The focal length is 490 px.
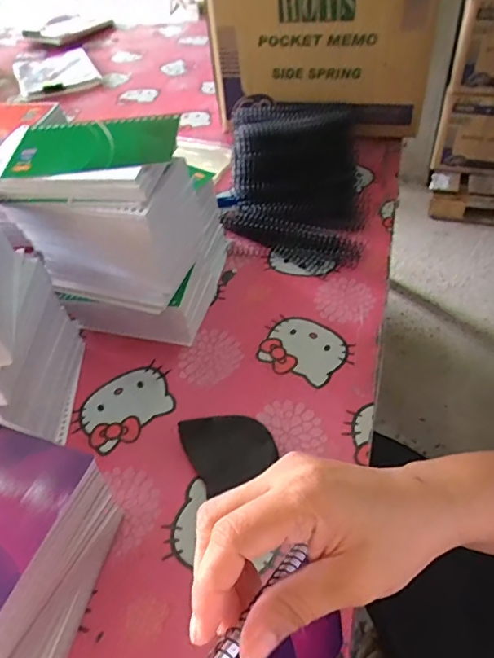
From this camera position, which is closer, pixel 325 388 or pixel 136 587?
pixel 136 587

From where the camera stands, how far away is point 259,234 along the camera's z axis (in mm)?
581

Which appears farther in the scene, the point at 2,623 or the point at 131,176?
the point at 131,176

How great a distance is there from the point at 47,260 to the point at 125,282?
8.7cm

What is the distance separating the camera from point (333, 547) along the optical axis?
8.03 inches

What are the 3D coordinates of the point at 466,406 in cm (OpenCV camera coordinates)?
(60.4, 21.4, 134.1)

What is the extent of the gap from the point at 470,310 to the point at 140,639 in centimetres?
162.2

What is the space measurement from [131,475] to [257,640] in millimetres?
222

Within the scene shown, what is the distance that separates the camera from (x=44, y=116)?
476 mm

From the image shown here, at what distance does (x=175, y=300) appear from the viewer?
450mm

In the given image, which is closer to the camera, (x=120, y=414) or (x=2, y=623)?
(x=2, y=623)

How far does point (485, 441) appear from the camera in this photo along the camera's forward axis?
4.198ft

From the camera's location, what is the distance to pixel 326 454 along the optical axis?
399 mm

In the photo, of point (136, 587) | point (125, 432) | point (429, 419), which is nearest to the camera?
point (136, 587)

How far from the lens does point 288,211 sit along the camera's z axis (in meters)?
0.590

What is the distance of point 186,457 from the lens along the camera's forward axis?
15.78 inches

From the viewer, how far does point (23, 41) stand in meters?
1.207

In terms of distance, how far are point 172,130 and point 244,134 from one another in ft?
0.946

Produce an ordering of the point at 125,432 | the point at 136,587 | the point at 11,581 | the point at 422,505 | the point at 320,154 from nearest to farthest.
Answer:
1. the point at 422,505
2. the point at 11,581
3. the point at 136,587
4. the point at 125,432
5. the point at 320,154

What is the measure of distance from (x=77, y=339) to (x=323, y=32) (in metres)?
0.521

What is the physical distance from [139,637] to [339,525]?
8.03 inches

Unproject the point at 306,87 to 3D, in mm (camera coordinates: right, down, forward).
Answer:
(88, -356, 719)

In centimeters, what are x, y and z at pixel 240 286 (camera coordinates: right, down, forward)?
(-0.8, -4.7, 54.0)
